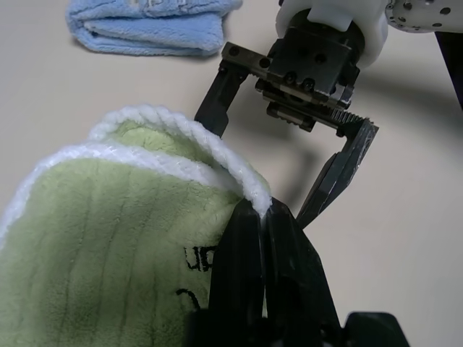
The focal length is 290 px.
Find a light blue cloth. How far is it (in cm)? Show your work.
Position in the image: (123, 27)
Edges: (69, 27), (222, 27)
Size in the image = 222 - 69 = 153 px
Physical size ~ 14.7 cm
Distance from the camera = focal length * physical size / size in the image = 290 * 14.7 / 153 = 27.9 cm
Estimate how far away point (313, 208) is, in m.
0.159
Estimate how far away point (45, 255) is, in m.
0.112
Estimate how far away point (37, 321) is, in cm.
10.8
